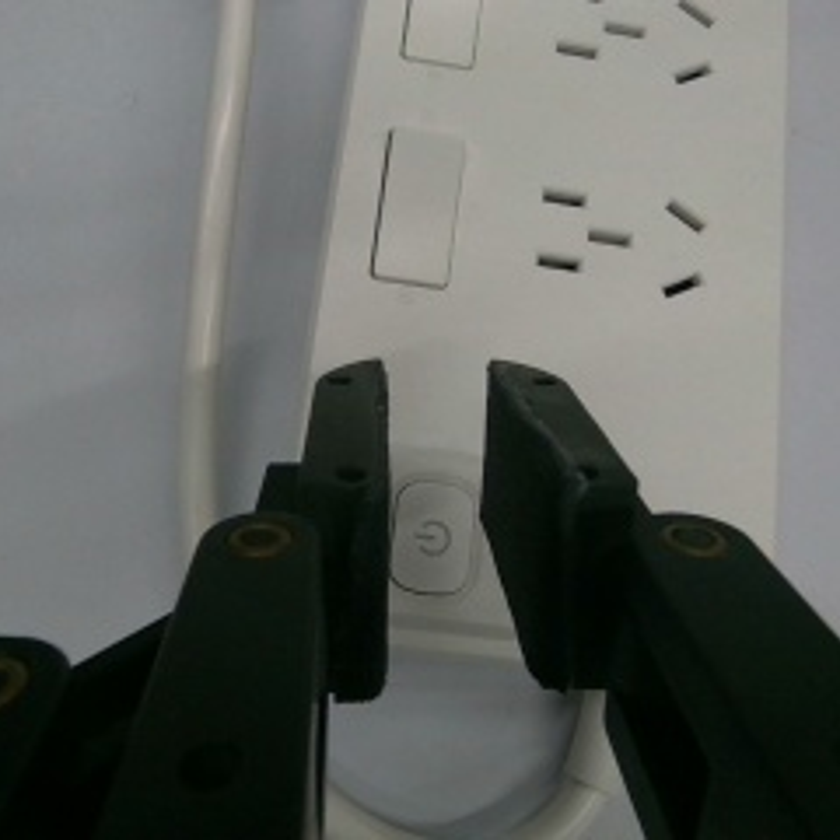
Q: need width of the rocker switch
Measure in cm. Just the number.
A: 1.4
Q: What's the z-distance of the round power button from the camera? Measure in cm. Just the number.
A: 12.3
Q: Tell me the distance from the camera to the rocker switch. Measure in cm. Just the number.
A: 13.6
